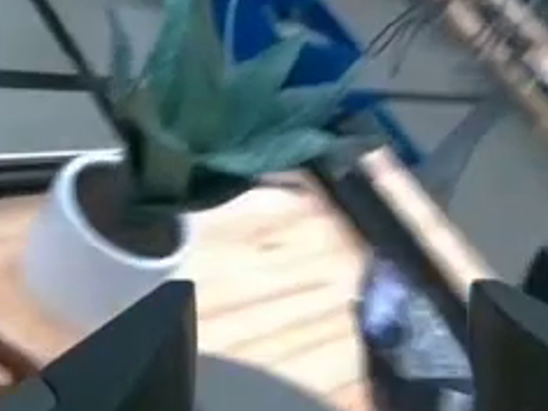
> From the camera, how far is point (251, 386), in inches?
21.1 in
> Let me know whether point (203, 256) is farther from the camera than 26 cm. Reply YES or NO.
YES
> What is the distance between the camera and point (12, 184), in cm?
52.4 cm
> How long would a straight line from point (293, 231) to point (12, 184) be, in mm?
276 mm
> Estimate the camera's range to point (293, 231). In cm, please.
71.0 cm
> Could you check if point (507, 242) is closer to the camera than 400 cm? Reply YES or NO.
YES
